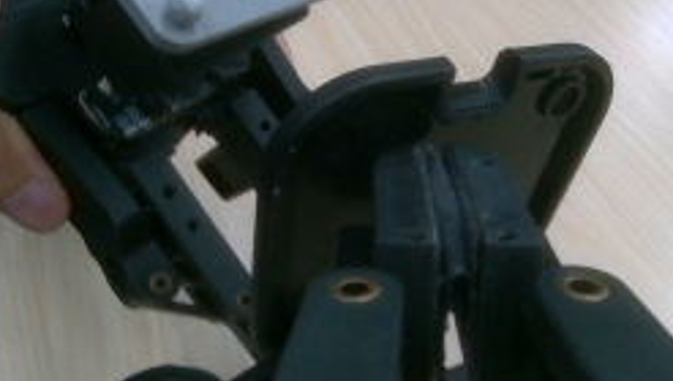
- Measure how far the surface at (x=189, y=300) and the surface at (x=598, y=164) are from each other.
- Approximately 26.6 cm.
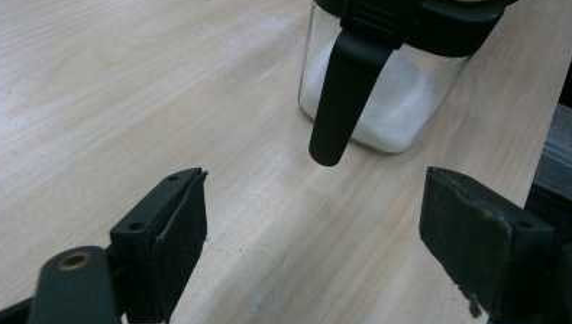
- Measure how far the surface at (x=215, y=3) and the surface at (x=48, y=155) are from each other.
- Approximately 16.8 cm.
